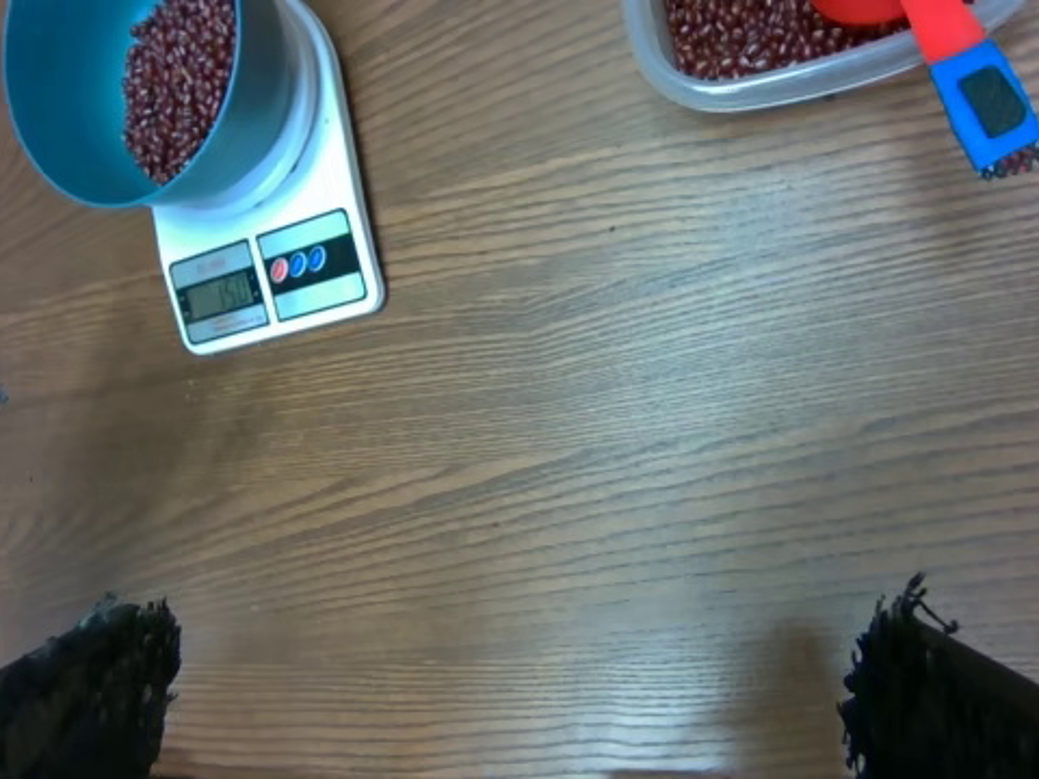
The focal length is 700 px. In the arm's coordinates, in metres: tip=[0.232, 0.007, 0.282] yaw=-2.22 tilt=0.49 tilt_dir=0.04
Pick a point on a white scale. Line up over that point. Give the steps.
White scale: at (265, 247)
Where the gripper would land: (702, 422)
Error right in the picture ≈ -0.265 m
Error up in the picture ≈ 0.100 m
Picture right, in the arm's axes = (cos(yaw), sin(yaw)) = (cos(-2.22), sin(-2.22)) = (-0.605, -0.797)
Picture up, in the arm's axes = (-sin(yaw), cos(yaw)) = (0.797, -0.605)
Move = error right × picture right + error up × picture up = -0.265 × (-0.605, -0.797) + 0.100 × (0.797, -0.605) = (0.240, 0.151) m
Target = tip + move = (0.232, 0.007) + (0.240, 0.151) = (0.472, 0.158) m
Distance to move = √(0.240² + 0.151²) = 0.284 m
Already lined up (within 0.02 m)? 0.284 ≥ 0.02, so no
